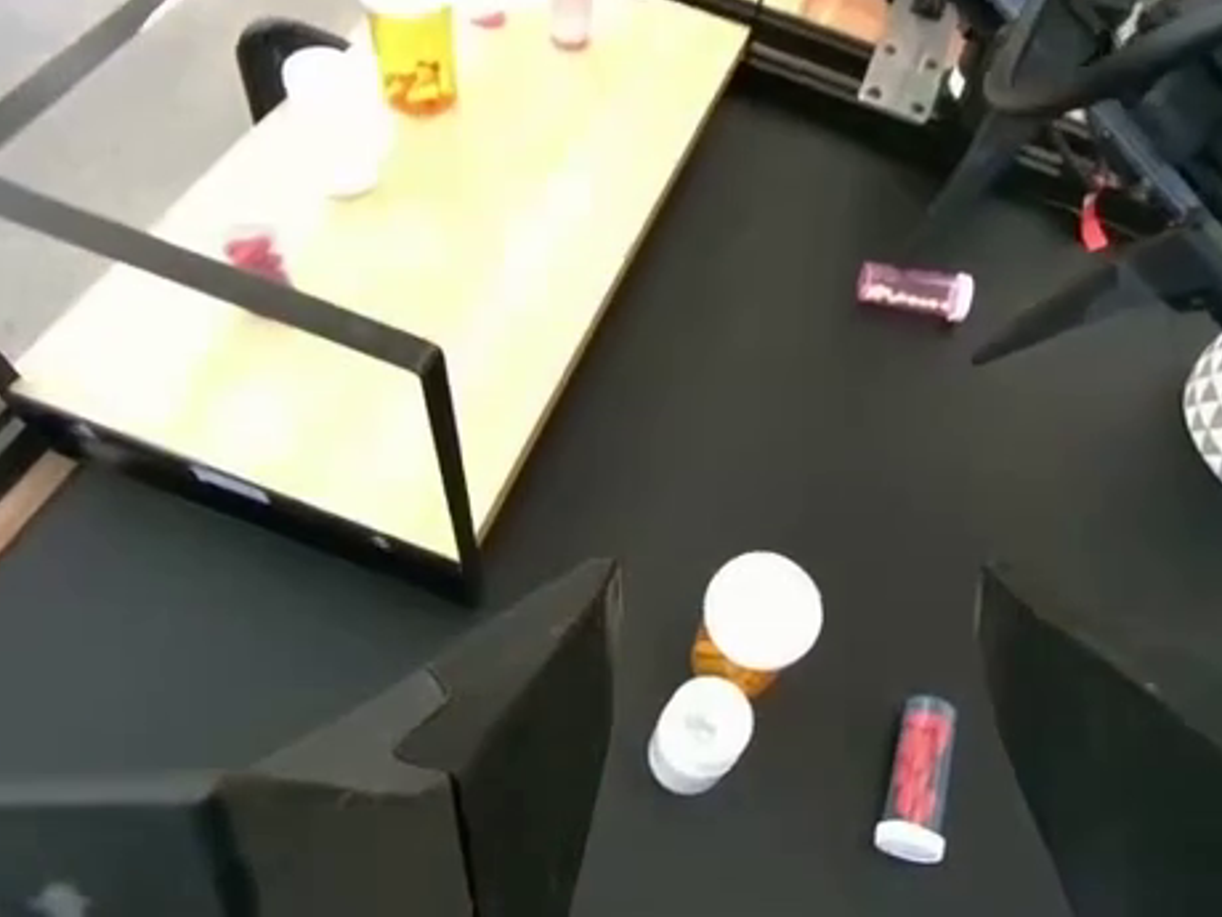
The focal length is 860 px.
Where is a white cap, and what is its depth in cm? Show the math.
Position in the image: (761, 594)
Endpoints: (721, 570), (803, 652)
Apparent size = sqrt((803 - 721)**2 + (652 - 570)**2) = 116 px
Real size ~ 4.4 cm
Distance = focal length * real size / apparent size = 860 * 4.4 / 116 = 32.6 cm
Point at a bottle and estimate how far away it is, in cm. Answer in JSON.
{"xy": [418, 51], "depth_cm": 43.2}
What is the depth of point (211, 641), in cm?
35.0
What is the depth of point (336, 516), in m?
0.338
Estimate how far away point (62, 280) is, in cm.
137.6
